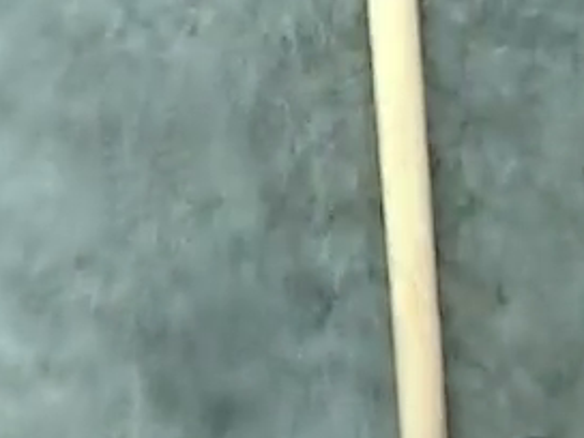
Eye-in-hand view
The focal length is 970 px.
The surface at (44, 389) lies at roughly 12.2 centimeters from the camera.
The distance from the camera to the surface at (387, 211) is 12.0 centimeters.
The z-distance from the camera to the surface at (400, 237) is 12.0 centimeters.
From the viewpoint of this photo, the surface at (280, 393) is 12.4 centimeters away.
